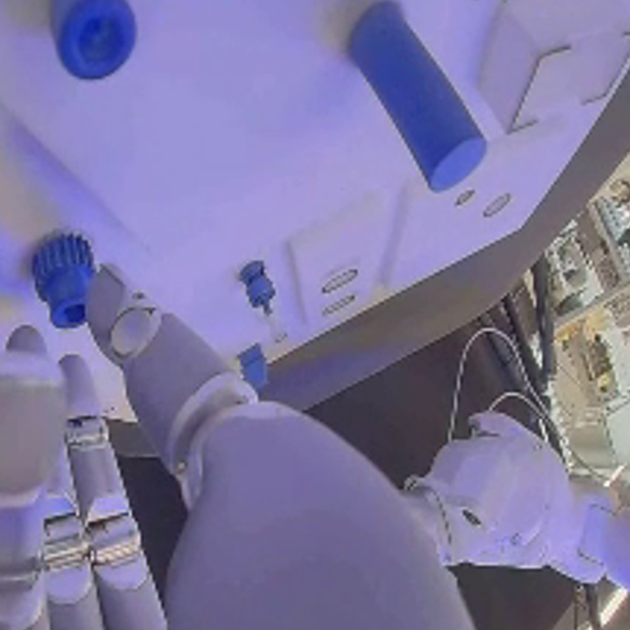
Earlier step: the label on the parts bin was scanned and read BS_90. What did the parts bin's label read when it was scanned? BS_90
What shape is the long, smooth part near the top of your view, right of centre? A cylinder
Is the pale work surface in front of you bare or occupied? It is occupied, with several parts on it.
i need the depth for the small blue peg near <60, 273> 10.7 cm
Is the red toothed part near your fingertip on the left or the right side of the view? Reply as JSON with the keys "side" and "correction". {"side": "left", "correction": "The toothed part is blue, not red."}
